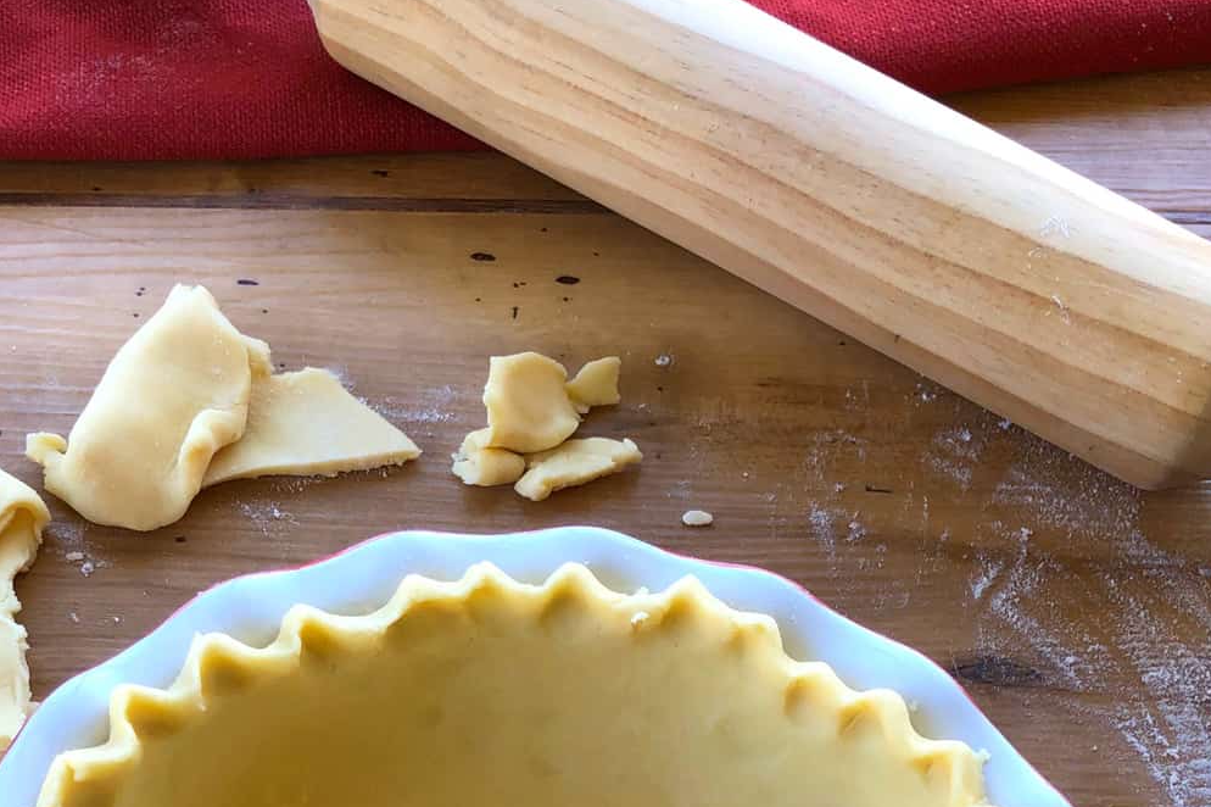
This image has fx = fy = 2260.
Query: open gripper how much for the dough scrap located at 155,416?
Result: Best guess: 3 cm.
